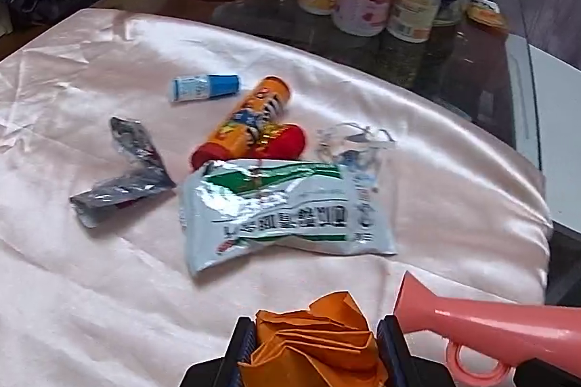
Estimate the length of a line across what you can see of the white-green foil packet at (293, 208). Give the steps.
Physical size ≈ 11.9 cm
Opposite edges: (181, 222), (379, 199)
Apparent size = √((379 − 181)² + (222 − 199)²) = 199 px
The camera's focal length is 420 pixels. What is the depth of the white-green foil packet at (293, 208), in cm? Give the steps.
Distance from the camera = focal length × physical size ÷ apparent size = 420 × 11.9 ÷ 199 = 25.1 cm
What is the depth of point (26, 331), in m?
0.180
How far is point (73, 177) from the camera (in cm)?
24.6
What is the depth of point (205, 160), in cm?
24.5
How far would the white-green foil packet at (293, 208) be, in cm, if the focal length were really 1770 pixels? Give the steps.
Distance from the camera = focal length × physical size ÷ apparent size = 1770 × 11.9 ÷ 199 = 105.8 cm
